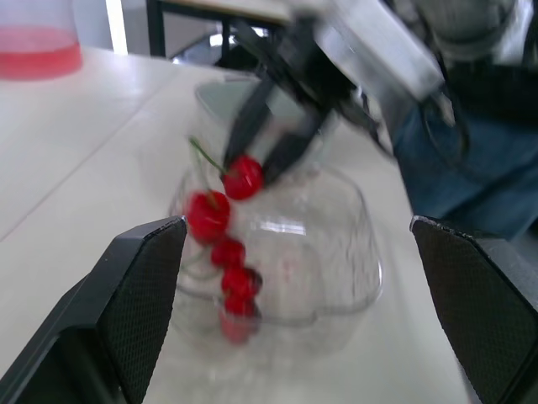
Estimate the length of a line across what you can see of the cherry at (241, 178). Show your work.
Real span ≈ 2.8 cm
Edges: (230, 167), (256, 193)
Span in the image = sqrt((256 - 230)^2 + (193 - 167)^2) = 37 px
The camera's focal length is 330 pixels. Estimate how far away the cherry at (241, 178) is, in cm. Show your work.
Depth = focal length * real span / span in the image = 330 * 2.8 / 37 = 25.0 cm
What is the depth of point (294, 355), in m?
0.234
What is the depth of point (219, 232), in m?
0.280
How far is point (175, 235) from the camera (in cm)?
8.9
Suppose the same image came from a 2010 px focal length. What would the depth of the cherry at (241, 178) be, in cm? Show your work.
Depth = focal length * real span / span in the image = 2010 * 2.8 / 37 = 152.1 cm
